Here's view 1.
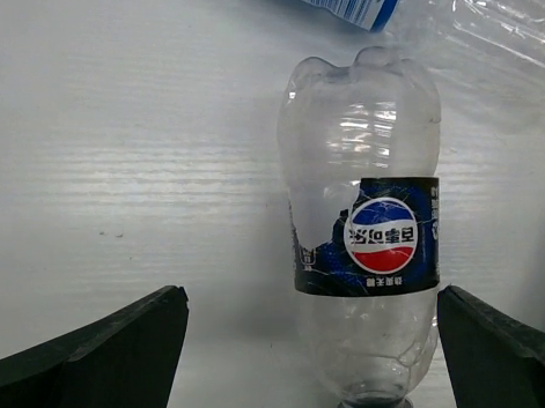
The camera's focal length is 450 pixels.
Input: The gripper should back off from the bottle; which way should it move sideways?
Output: Left
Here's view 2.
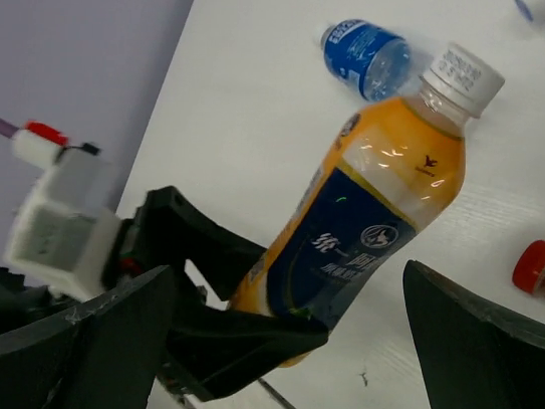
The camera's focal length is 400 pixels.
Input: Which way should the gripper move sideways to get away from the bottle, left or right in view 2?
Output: Left
